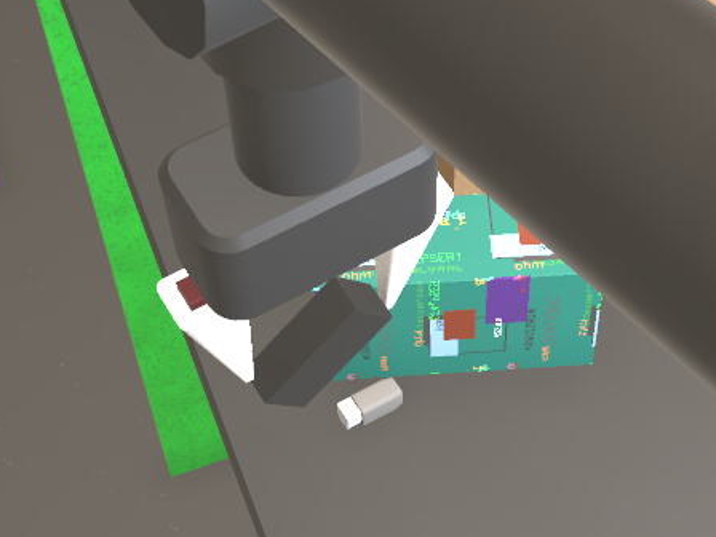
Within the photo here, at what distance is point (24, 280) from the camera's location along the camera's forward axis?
6.993ft

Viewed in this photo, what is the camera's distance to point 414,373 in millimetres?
906

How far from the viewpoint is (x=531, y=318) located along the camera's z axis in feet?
2.847

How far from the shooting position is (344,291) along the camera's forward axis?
702mm

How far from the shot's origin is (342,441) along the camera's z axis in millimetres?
884

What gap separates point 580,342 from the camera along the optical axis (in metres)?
0.889
